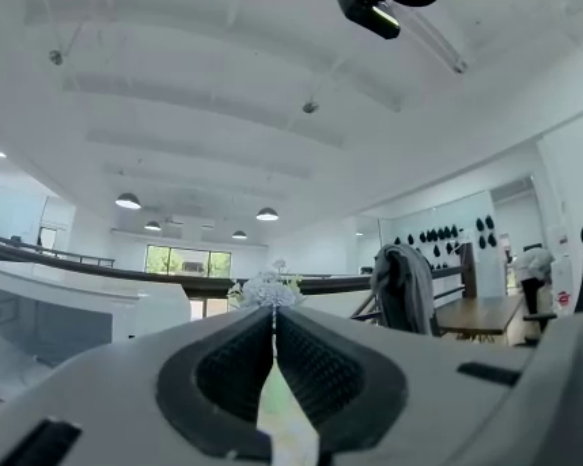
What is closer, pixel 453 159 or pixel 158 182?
pixel 453 159

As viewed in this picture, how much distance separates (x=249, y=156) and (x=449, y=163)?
367.8 centimetres

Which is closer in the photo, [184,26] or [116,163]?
[184,26]

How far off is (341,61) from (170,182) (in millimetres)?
4491

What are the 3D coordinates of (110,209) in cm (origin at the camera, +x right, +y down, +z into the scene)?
(-532.6, -52.2, 469.7)

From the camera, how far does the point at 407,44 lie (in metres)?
1.725

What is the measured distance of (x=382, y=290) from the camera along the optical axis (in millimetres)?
778

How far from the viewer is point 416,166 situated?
116.92 inches

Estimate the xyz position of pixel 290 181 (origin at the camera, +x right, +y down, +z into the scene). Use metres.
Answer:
(-0.022, -1.317, 5.101)

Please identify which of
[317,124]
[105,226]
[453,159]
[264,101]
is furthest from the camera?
[105,226]

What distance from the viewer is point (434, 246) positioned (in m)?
4.022

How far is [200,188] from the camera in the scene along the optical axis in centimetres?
485.1

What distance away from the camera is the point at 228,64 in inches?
82.47

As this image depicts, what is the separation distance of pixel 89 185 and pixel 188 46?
14.867 feet

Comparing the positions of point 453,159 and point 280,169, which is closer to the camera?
point 453,159

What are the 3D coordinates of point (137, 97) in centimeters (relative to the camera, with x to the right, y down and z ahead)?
(-248.4, -216.3, 231.4)

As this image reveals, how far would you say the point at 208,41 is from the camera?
1704mm

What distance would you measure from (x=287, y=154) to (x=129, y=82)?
3242mm

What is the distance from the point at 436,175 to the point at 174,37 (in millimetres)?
4061

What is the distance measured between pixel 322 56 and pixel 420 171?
226.0 cm

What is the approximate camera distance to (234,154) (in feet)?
13.120

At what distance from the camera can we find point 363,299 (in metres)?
3.210

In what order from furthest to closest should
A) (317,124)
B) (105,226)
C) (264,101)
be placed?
(105,226)
(317,124)
(264,101)
